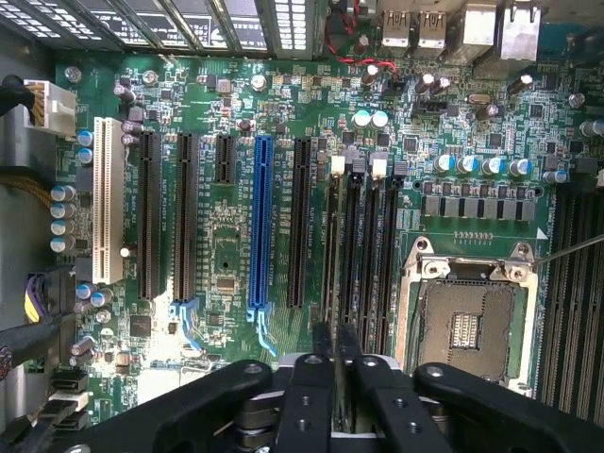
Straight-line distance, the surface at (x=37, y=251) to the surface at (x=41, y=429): 92 millimetres.
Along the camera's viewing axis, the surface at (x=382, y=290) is 203 millimetres out.
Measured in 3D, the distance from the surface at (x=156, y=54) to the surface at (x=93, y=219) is 93 millimetres.
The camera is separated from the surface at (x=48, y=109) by 175 millimetres.
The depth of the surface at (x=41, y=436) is 188 millimetres.
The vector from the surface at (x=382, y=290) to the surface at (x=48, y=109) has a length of 190 millimetres.
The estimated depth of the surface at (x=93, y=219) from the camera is 186 millimetres.
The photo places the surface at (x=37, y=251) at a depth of 196 millimetres.
